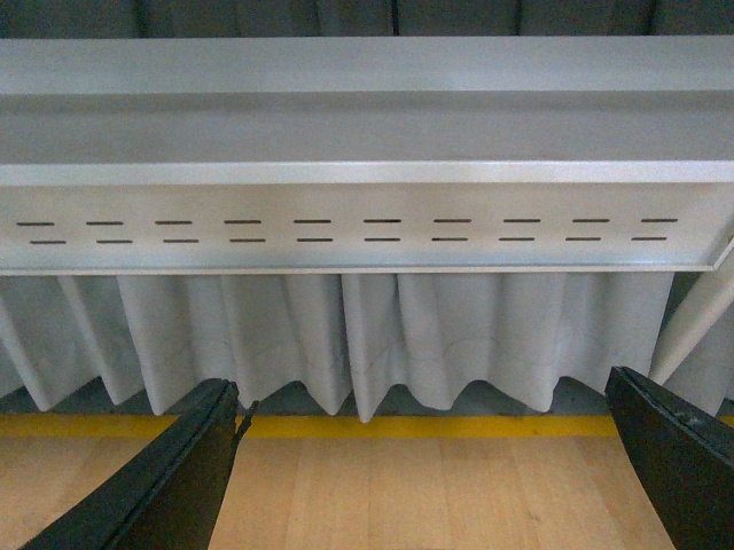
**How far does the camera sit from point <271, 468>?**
30.3 in

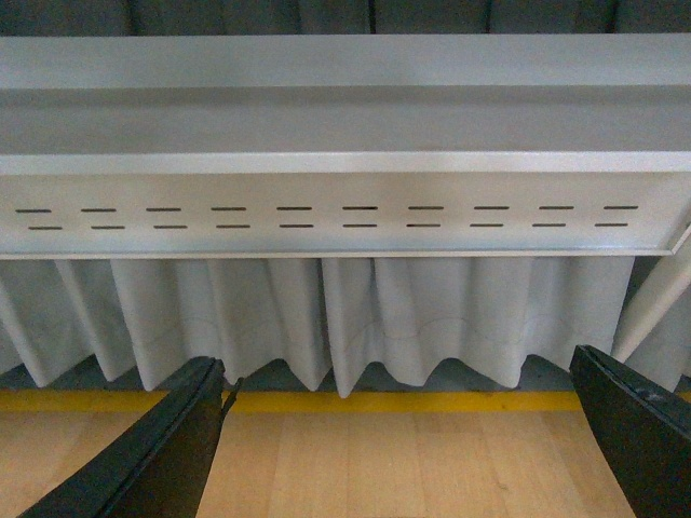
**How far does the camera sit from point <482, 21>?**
20.1 in

